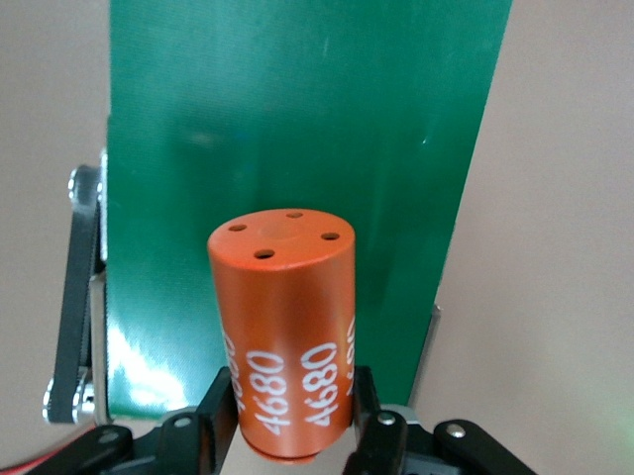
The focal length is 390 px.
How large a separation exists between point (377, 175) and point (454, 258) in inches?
4.84

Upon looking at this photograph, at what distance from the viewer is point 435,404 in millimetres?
293

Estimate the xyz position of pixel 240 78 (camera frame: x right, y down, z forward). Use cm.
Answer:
(-3.0, -6.2, 14.5)

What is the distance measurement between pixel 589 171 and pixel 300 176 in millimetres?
209

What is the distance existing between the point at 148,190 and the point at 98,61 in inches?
3.81

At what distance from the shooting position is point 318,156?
0.515ft

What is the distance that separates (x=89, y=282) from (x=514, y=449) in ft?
1.12

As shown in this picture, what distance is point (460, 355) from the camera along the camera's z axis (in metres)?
0.28

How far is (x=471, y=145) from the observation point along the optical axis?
162 millimetres

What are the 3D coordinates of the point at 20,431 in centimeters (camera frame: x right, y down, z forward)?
(-20.0, 12.7, 25.5)

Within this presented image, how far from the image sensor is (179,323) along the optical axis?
0.566 ft

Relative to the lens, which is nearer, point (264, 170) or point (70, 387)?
point (264, 170)

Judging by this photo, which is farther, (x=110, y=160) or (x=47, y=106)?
(x=47, y=106)

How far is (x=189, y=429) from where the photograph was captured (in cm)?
11.1

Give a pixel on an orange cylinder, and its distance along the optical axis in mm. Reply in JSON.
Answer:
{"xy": [287, 336], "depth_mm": 107}

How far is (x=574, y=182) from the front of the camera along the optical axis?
0.828 feet

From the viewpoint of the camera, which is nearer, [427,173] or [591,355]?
[427,173]

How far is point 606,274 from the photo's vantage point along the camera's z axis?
0.28 meters
